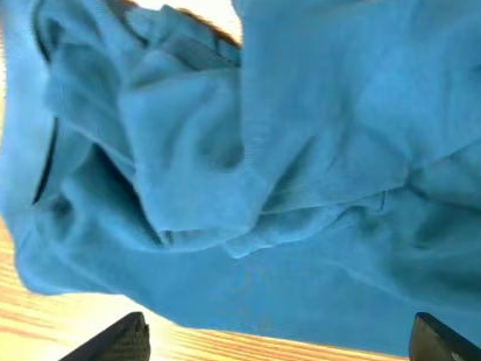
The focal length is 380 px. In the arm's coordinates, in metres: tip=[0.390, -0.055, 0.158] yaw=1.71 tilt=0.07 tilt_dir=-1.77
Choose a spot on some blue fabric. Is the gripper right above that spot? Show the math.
Blue fabric: at (340, 184)
Spot straight below the gripper: (296, 169)
Gap right in the image ≈ 0.025 m
Gap up in the image ≈ -0.012 m
Image right, in the arm's axes = (cos(yaw), sin(yaw)) = (cos(1.71), sin(1.71)) = (-0.139, 0.990)
Image up, in the arm's axes = (-sin(yaw), cos(yaw)) = (-0.990, -0.139)
Move = gap right × image right + gap up × image up = 0.025 × (-0.139, 0.990) + (-0.012) × (-0.990, -0.139) = (0.008, 0.026) m
Target = tip + move = (0.390, -0.055) + (0.008, 0.026) = (0.398, -0.029) m
Length of the move = √(0.008² + 0.026²) = 0.027 m
Lined up (within 0.02 m)? 0.027 ≥ 0.02, so no
